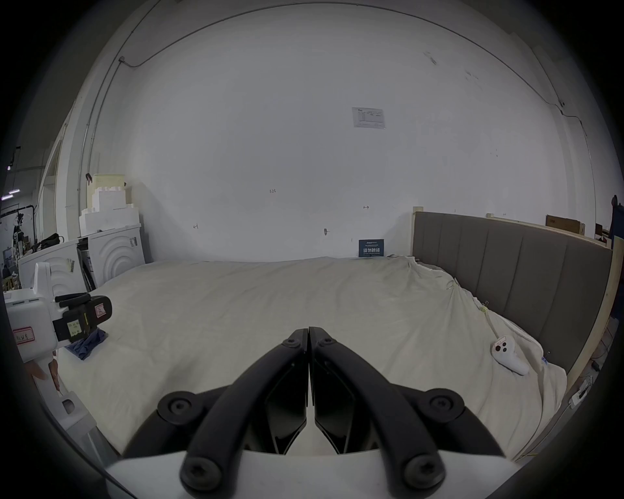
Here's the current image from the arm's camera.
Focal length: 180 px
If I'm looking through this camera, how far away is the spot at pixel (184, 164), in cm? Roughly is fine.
112 cm

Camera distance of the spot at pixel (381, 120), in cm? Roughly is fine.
101 cm

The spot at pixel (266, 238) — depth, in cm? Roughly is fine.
123 cm

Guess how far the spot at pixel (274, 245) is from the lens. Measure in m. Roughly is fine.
1.23 m

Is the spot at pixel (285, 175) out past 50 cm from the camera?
yep

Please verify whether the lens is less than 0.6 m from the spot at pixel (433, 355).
yep

